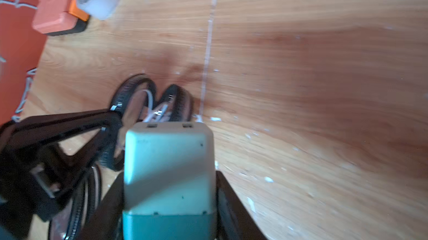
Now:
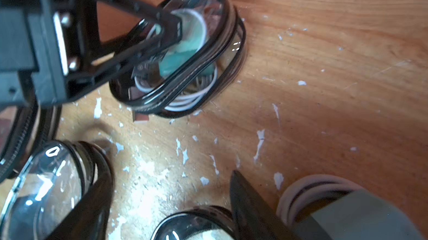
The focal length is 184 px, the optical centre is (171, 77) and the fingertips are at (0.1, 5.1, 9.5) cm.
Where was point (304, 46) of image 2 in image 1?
[267, 145]
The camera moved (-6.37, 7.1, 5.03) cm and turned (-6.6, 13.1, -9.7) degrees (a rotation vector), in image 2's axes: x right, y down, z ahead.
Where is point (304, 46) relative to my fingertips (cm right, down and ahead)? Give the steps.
In image 1: (267, 145)
Lens distortion: small
Without the rotation = (267, 145) rotated by (6.6, -13.1, 9.7) degrees = (207, 128)
Shift in x = 207 - 304 = -97 px
Pixels from centre = 207 - 171 = 36 px
Depth = (focal length · move right - pixels from centre · move ahead) / shift = (184 · (-6.37) - 36 · 5.03) / (-97) = (-1172.08 - 181.08) / (-97) = -1353.16 / (-97) = 14.0 cm
Right of the camera ≈ 10.2 cm
Down from the camera ≈ -2.2 cm
Offset = (right, down, depth) - fingertips = (10.2, -2.2, 14.0) - (0.1, 5.1, 9.5) = (10.1, -7.3, 4.5) cm
Is that point where the fingertips would close? no
